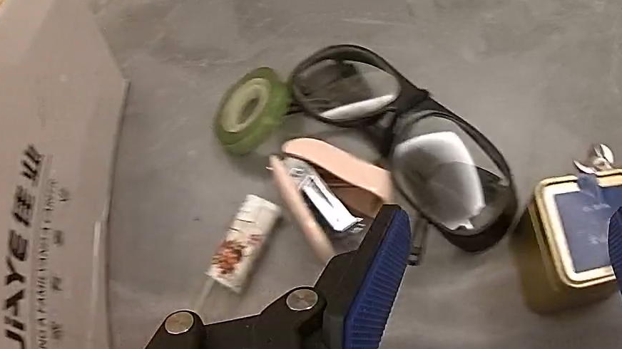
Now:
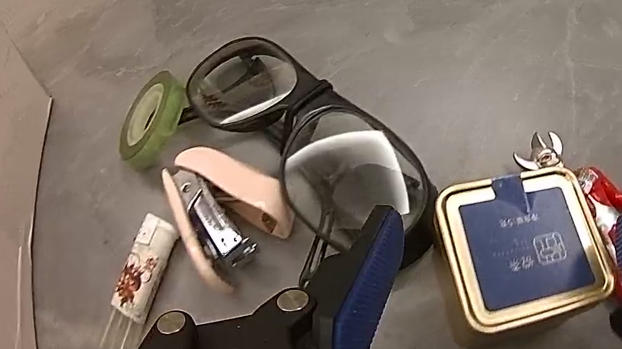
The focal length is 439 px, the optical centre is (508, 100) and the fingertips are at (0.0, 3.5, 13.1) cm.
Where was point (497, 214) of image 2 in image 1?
[581, 201]
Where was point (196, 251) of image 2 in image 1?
[311, 228]
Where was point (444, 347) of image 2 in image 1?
[518, 312]
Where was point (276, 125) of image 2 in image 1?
[378, 124]
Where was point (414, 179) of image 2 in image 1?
[497, 177]
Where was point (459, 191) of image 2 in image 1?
[553, 183]
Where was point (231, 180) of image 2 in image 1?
[342, 168]
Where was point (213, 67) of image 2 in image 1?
[306, 67]
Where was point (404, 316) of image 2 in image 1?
[487, 286]
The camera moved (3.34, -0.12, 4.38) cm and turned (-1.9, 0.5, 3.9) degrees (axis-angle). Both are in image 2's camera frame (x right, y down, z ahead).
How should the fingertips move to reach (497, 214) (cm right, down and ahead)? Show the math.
Match in image 1: (581, 201)
Lens distortion: small
Without the rotation = (581, 201) rotated by (1.9, -0.5, -3.9) degrees = (583, 181)
Parallax in x = 583 - 497 = 86 px
Pixels from centre = 583 - 508 = 75 px
Depth = (focal length * move right - pixels from centre * move ahead) / parallax = (439 * 3.34 - 75 * 4.38) / 86 = (1466.26 - 328.5) / 86 = 1137.76 / 86 = 13.2 cm
Right of the camera = (x - centre x) * depth / focal length = (497 - 508) * 13.2 / 439 = -0.3 cm
Down from the camera = (y - centre y) * depth / focal length = (214 - 100) * 13.2 / 439 = 3.4 cm
Offset = (right, down, depth) - fingertips = (-0.3, 3.4, 13.2) - (0.0, 3.5, 13.1) = (-0.3, -0.1, 0.1) cm
Is that point where the fingertips would close? yes
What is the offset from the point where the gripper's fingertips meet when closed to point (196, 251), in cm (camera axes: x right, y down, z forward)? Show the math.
Match in image 1: (311, 228)
Lens distortion: too large to triangulate
Depth ≈ 12.2 cm
Right of the camera ≈ -11.3 cm
Down from the camera ≈ 5.4 cm
Offset = (right, down, depth) - fingertips = (-11.3, 5.4, 12.2) - (0.0, 3.5, 13.1) = (-11.3, 1.9, -0.9) cm
Is that point where the fingertips would close? no
